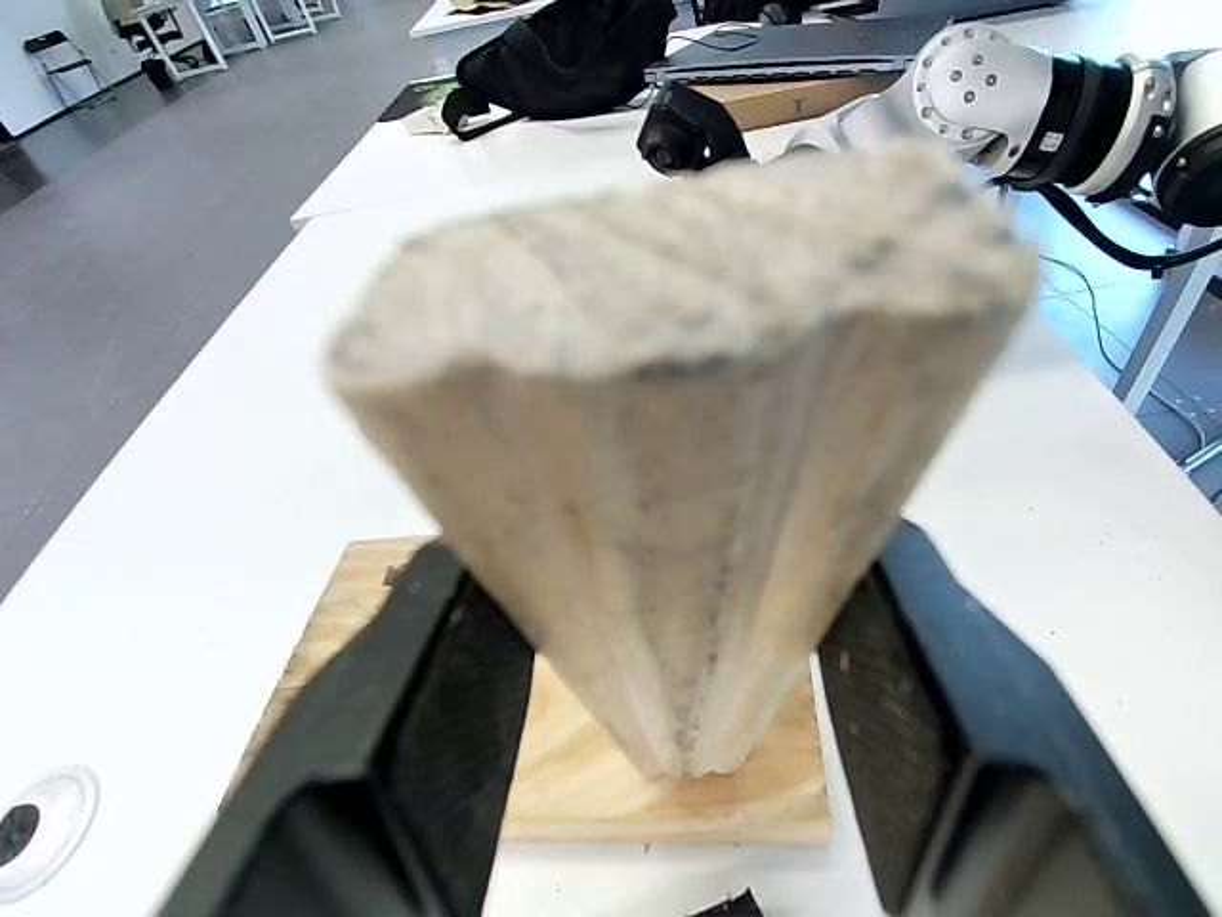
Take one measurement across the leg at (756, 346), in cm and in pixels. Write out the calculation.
True size ≈ 6.0 cm
Edges: (480, 580), (963, 172)
Size in pixels = sqrt((963 - 480)^2 + (580 - 172)^2) = 632 px
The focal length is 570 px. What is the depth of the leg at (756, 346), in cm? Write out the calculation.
Depth = focal length * true size / size in pixels = 570 * 6.0 / 632 = 5.4 cm
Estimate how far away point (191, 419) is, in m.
0.444
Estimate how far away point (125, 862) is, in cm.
23.1
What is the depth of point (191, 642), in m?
0.305
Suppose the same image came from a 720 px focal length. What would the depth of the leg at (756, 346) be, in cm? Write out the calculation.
Depth = focal length * true size / size in pixels = 720 * 6.0 / 632 = 6.8 cm
